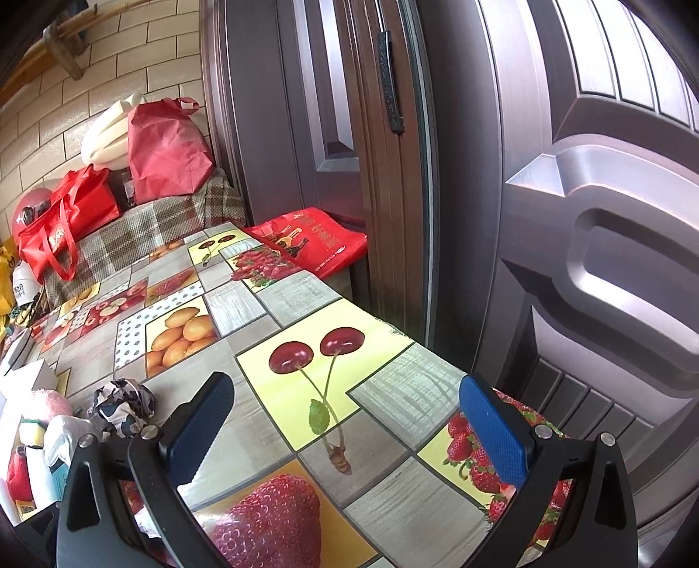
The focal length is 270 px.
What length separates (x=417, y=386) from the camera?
7.09 inches

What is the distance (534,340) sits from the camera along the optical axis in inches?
14.76

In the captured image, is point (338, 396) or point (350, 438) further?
point (338, 396)

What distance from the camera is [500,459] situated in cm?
6.7

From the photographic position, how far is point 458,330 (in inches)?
19.80

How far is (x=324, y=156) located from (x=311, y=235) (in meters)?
0.22

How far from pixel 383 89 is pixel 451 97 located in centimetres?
13.1

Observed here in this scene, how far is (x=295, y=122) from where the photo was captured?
2.261 feet

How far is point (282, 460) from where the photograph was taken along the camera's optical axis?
0.15 m

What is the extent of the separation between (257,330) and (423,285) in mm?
229

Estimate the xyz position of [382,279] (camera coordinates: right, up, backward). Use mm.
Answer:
(58, 26, -435)

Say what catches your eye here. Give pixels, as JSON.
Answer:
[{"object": "brown door", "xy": [568, 175]}, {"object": "pink plush", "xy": [46, 404]}]

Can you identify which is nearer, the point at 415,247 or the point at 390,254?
the point at 415,247

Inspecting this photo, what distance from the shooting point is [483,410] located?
0.08 metres

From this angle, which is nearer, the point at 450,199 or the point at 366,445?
the point at 366,445

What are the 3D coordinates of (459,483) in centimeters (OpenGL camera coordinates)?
(6.4, -10.6, -11.6)

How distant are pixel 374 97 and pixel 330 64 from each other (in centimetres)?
36.1

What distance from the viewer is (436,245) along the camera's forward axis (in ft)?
1.13
